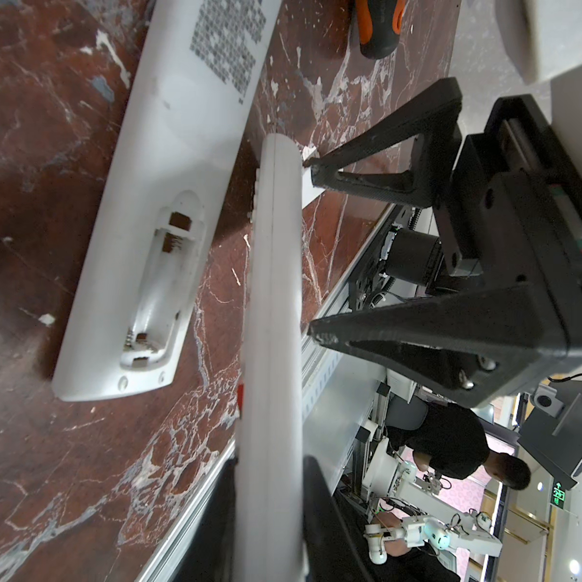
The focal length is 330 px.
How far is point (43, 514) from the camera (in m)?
0.141
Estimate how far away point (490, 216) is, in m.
0.134
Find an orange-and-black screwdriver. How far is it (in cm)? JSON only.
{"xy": [382, 25], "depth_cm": 21.6}
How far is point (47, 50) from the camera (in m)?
0.096
